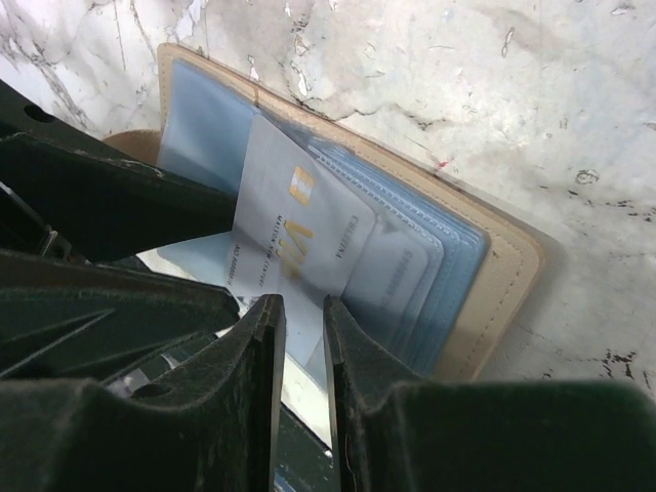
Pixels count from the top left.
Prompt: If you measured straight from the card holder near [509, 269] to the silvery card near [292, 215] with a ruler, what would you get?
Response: Around 70 mm.

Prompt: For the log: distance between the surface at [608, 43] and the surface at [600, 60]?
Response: Around 3 mm.

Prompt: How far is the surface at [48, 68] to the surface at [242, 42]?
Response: Around 202 mm.

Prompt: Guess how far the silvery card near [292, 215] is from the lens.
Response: Around 147 mm.

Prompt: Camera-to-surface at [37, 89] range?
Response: Around 306 mm.

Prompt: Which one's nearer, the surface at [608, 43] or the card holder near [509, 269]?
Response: The surface at [608, 43].

